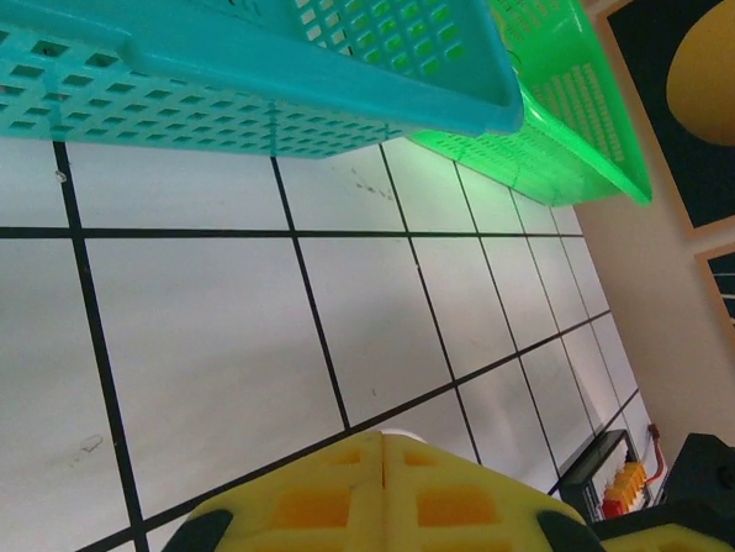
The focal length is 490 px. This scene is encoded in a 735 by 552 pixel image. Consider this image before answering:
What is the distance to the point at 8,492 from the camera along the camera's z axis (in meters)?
0.13

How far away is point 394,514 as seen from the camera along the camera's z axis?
6.3 cm

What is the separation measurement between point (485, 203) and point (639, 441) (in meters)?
0.33

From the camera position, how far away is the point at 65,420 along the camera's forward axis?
0.15 meters

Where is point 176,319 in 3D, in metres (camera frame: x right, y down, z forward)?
(-0.072, 0.016, 0.184)

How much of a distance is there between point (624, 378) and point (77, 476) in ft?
1.89

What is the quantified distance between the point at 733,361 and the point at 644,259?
158 mm

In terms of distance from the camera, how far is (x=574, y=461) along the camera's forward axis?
0.40m

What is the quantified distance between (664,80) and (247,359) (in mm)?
665

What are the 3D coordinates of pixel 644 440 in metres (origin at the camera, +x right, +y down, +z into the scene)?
(0.315, 0.187, 0.546)

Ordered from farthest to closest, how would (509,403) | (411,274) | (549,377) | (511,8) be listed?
(511,8)
(549,377)
(509,403)
(411,274)

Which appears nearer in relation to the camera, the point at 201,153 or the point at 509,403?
the point at 201,153

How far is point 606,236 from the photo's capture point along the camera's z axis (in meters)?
0.67

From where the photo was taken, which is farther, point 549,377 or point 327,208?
point 549,377

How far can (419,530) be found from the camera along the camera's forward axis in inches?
2.37

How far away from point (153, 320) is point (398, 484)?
13.6 centimetres

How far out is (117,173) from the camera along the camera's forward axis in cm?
18.6

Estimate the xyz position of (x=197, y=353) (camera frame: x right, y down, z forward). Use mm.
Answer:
(-65, 30, 186)

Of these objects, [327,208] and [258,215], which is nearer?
[258,215]

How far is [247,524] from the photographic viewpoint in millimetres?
61

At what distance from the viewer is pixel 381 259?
291mm

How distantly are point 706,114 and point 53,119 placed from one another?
0.70 metres

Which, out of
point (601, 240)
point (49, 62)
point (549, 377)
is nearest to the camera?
point (49, 62)
